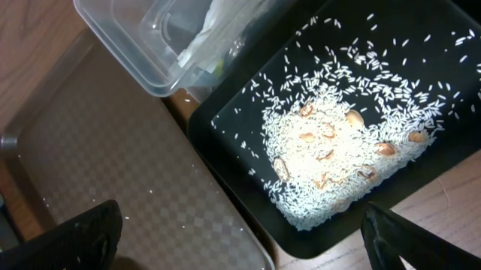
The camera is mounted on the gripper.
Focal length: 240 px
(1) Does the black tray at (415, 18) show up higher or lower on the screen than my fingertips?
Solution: higher
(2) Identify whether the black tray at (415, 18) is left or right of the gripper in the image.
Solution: right
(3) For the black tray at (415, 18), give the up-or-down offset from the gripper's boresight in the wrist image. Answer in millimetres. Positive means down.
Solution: -76
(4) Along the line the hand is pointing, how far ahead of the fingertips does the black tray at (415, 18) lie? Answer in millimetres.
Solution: 169
